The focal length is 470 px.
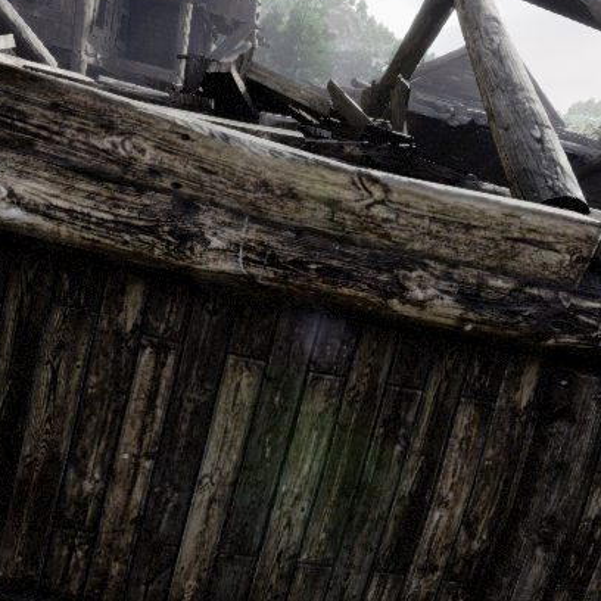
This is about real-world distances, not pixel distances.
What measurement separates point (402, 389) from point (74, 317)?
6.17 feet

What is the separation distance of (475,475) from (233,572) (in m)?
1.61

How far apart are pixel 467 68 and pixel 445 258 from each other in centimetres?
2054

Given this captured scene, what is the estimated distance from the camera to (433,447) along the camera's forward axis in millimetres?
2964

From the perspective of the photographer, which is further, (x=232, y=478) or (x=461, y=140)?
(x=461, y=140)

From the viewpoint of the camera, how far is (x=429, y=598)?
10.8 feet

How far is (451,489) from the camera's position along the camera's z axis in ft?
9.96

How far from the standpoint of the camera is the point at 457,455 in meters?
2.98

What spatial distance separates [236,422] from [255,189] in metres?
1.35

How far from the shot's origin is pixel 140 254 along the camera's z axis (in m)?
2.40

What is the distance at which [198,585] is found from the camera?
312 centimetres

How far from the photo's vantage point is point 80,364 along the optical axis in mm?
2657

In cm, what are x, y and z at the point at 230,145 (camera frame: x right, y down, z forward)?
(-36, -80, 235)

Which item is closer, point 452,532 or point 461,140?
point 452,532

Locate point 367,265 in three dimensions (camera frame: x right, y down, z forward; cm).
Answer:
(36, -19, 251)

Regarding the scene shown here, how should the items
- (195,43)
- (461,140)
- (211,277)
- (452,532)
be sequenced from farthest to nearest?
1. (195,43)
2. (461,140)
3. (452,532)
4. (211,277)

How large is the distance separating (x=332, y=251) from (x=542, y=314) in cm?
126

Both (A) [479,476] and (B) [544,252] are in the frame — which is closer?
(B) [544,252]

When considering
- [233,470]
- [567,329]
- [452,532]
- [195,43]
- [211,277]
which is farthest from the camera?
[195,43]

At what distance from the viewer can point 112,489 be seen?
2901 mm

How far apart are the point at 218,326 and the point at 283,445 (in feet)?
2.71

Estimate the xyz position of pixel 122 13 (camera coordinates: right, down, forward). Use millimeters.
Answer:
(-6486, -10492, 16466)

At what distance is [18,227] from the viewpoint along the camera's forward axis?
7.61 ft
